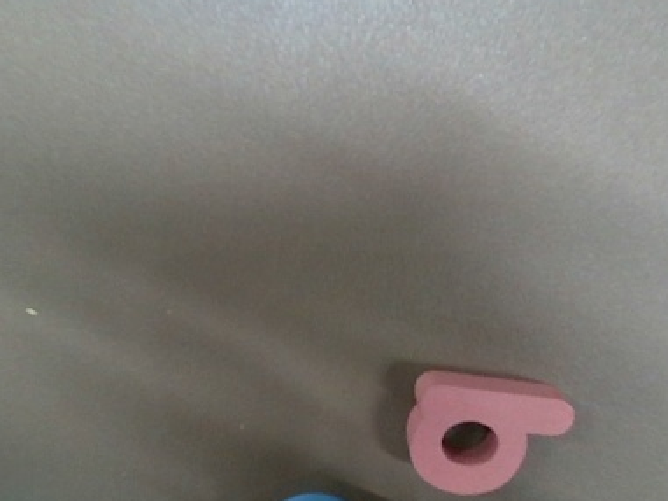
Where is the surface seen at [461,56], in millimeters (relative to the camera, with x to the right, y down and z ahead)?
(24, -36, 127)

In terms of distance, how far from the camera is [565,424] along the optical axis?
13.8 centimetres

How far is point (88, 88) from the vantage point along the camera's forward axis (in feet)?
0.42

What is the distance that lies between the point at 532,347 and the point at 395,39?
2.69 inches

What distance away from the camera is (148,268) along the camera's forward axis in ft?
0.45

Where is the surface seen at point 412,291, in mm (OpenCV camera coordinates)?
(16, 9, 138)

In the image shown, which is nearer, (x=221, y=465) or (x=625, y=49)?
(x=625, y=49)

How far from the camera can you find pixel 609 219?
13.5 cm

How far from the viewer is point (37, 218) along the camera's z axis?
0.442 ft

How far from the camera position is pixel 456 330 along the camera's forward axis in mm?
140

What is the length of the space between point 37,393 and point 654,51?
141 millimetres

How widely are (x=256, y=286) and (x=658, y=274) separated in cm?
8.2

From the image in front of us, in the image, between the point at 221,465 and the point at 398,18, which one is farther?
the point at 221,465

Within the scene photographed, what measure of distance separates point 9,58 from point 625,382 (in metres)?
0.14

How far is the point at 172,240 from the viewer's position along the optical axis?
13.6 centimetres

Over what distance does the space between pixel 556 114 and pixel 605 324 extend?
0.148 feet

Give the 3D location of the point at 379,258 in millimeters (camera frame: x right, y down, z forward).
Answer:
(9, 2, 137)

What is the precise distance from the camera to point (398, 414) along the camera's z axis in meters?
0.14

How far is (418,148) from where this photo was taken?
0.13 m

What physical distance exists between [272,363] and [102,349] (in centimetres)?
3.5
